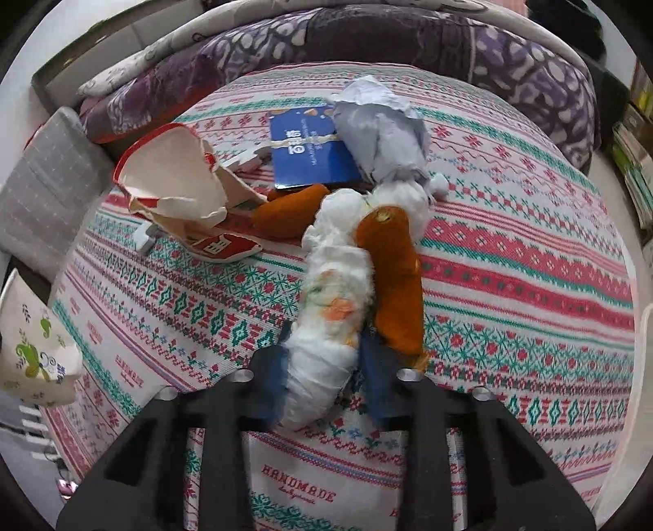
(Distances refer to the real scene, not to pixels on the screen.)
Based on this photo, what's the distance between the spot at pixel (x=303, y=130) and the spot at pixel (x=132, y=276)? 18.4 cm.
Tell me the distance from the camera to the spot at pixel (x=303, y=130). 16.6 cm.
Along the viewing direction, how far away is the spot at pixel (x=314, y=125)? 16.9 cm.
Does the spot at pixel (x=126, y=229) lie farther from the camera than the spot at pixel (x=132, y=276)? Yes.
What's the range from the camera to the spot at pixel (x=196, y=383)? 12.4 cm.
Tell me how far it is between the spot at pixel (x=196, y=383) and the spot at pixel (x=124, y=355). 7.8 cm.
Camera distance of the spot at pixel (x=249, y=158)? 18.2 cm.
